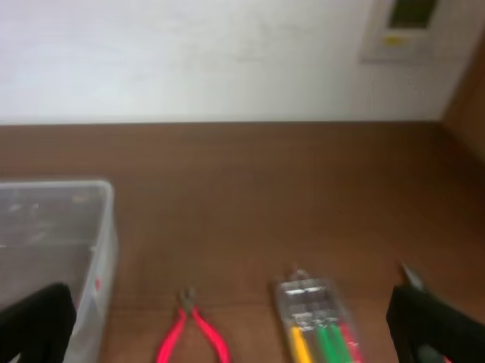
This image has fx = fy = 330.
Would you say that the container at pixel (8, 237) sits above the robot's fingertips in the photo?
yes

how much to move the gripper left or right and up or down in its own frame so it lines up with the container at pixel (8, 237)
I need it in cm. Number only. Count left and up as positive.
(28.7, -17.0)

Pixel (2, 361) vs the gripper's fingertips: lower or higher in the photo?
lower

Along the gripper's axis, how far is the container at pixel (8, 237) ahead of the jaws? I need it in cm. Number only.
27.8

